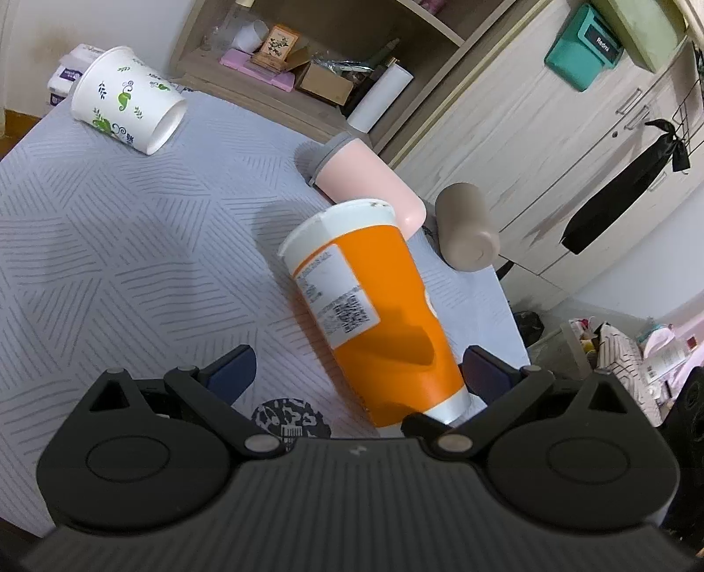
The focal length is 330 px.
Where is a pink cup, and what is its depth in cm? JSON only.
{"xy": [346, 169], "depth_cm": 28.2}
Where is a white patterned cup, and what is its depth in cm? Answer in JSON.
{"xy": [121, 96], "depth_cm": 15.9}
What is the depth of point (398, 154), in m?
0.64
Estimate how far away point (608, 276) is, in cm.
113.5
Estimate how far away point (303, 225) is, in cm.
17.7
